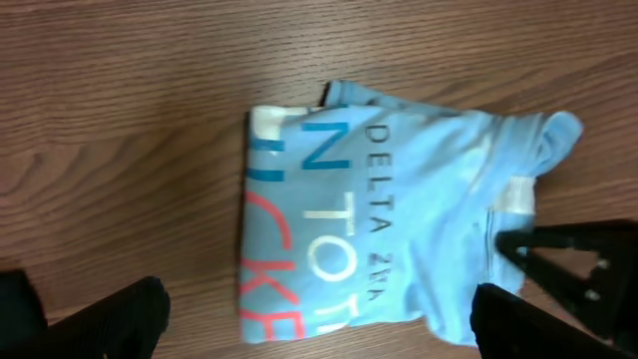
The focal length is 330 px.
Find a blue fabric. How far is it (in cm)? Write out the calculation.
Pixel: (382, 171)
Edges: (245, 208), (530, 226)
Apparent size = √((530 - 245)² + (226 - 208)²) = 286 px
Real size ≈ 22.5 cm
Distance = focal length · real size / apparent size = 330 · 22.5 / 286 = 26.0 cm
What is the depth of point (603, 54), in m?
0.290
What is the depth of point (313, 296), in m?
0.248
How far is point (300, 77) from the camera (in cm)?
24.9
